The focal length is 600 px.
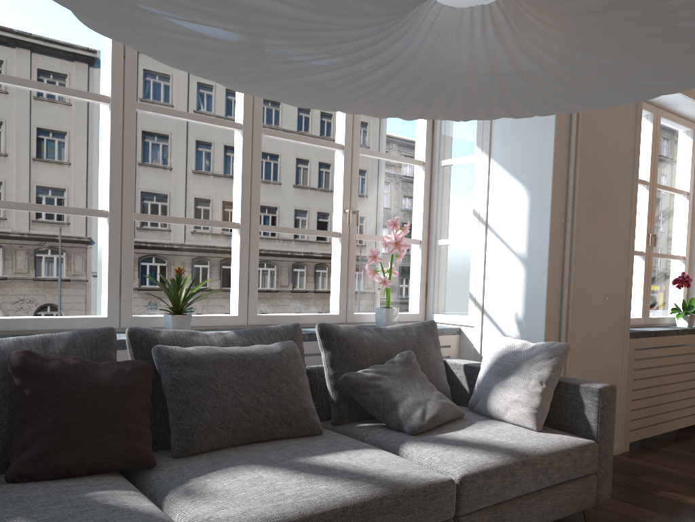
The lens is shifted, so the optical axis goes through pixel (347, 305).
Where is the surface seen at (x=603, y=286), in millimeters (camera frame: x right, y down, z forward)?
(1612, -124, 3777)

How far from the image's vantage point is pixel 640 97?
1155 millimetres

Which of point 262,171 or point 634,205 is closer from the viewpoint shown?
point 634,205

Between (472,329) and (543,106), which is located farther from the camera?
(472,329)

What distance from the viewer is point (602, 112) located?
3651 millimetres

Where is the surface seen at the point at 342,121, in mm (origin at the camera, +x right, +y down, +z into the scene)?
(-150, -5453, 17727)

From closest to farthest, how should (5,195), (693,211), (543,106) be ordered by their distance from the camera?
(543,106) → (693,211) → (5,195)

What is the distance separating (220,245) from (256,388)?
167 ft

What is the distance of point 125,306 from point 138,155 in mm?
51872

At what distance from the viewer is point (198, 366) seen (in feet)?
7.62

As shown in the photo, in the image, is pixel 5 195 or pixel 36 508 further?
pixel 5 195

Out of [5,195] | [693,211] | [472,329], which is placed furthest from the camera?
[5,195]

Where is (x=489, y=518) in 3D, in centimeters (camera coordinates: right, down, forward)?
(54, 81, 228)

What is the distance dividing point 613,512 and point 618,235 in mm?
1768

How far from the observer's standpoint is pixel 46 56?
49.8 metres

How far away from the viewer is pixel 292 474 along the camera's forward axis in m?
2.03

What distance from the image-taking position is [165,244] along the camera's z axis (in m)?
51.2

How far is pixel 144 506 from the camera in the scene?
1.74 metres

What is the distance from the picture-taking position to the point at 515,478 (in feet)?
7.73

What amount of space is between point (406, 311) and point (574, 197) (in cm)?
5512

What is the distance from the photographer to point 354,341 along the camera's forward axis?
9.74 ft

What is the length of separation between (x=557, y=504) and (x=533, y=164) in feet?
6.26

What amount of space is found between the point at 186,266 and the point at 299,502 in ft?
169
